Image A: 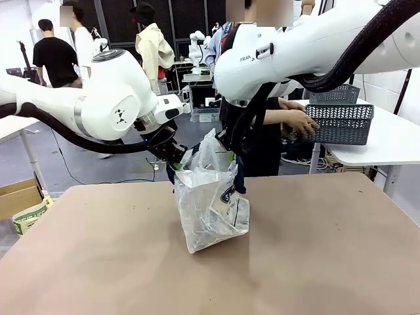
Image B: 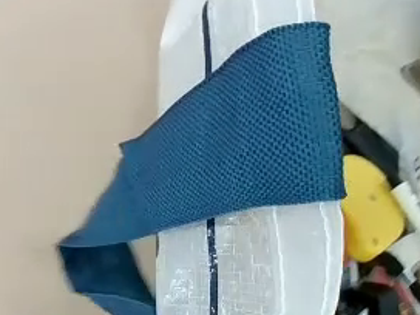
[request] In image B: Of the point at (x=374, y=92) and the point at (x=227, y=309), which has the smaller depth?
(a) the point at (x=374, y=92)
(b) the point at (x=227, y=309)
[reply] (b)
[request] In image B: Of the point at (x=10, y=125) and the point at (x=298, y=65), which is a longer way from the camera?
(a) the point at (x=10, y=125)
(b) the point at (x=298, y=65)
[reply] (a)
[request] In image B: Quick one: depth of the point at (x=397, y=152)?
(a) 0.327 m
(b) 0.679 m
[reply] (a)
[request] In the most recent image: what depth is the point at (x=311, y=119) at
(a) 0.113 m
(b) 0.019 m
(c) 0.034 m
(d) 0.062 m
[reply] (a)
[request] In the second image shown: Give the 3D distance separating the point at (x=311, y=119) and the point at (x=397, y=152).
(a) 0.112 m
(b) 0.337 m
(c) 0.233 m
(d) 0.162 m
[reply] (c)
